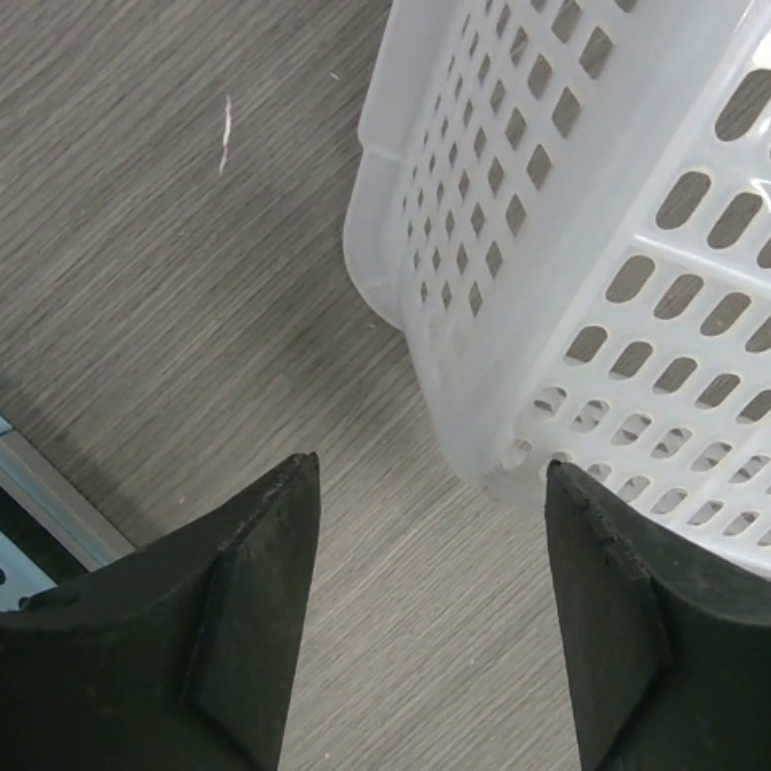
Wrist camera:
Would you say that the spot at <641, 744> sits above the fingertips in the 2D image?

No.

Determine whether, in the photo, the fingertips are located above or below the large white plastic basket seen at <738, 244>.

The fingertips appear below the large white plastic basket seen at <738, 244> in the photo.

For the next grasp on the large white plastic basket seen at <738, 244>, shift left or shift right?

I'm going with right.

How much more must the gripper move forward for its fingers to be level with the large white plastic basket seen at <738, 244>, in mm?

10 millimeters.

